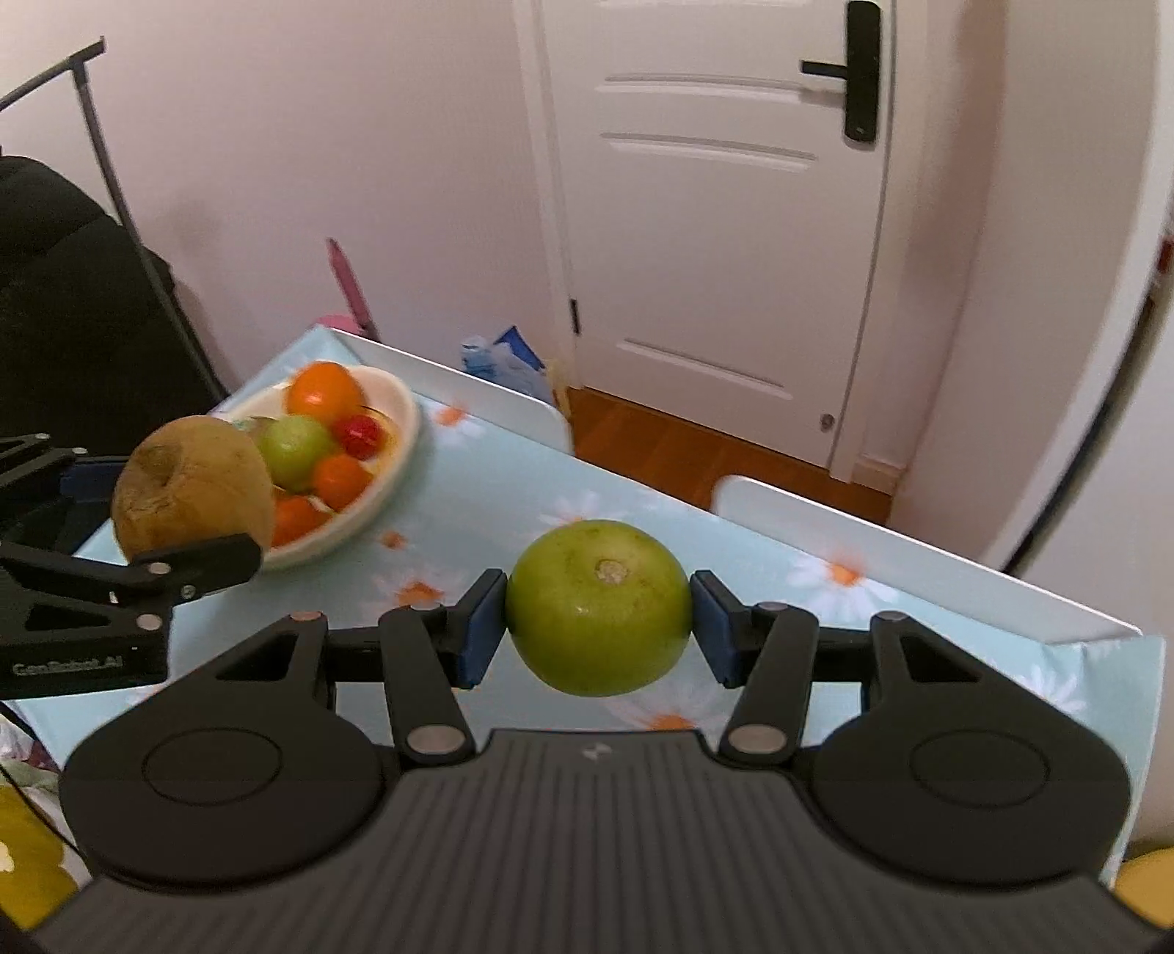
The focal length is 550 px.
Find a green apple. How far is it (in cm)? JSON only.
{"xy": [596, 601], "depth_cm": 11.6}
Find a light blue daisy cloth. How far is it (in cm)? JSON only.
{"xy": [483, 492], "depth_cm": 34.5}
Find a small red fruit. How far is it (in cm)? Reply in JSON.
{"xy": [360, 435], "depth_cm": 35.6}
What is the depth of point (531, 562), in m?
0.13
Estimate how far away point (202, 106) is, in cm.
54.8
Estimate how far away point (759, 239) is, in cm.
105.3
